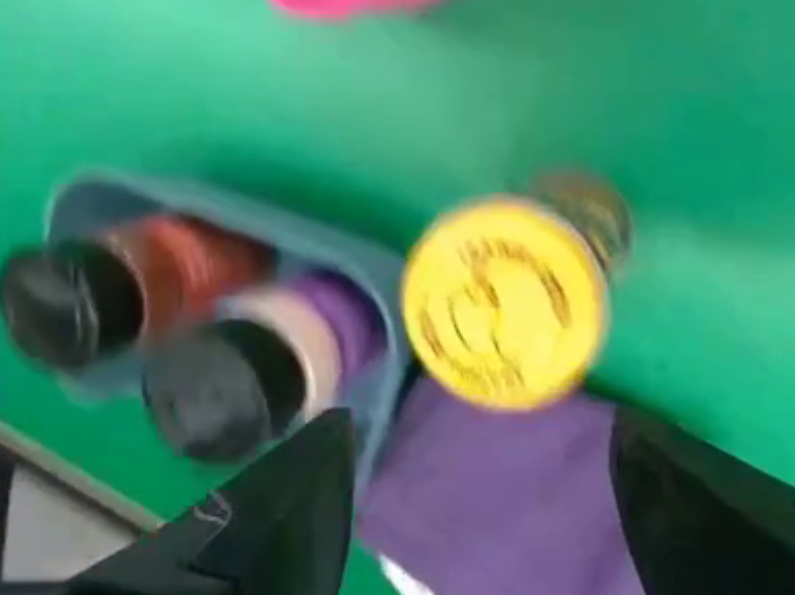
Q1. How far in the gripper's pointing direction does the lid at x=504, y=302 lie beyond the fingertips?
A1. Measured along the approach axis, the fingertips are short of the lid at x=504, y=302 by 0.057 meters.

